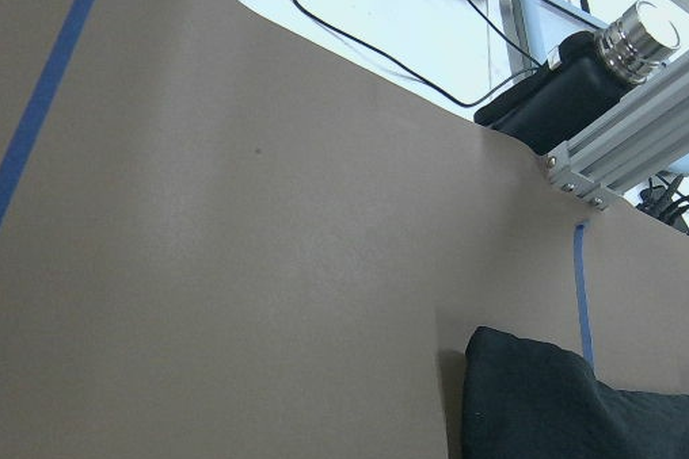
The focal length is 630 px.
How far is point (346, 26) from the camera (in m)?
0.658
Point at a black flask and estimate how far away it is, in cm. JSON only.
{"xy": [583, 77], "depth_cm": 49.9}
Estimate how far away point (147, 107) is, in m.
0.367
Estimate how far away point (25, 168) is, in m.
0.317
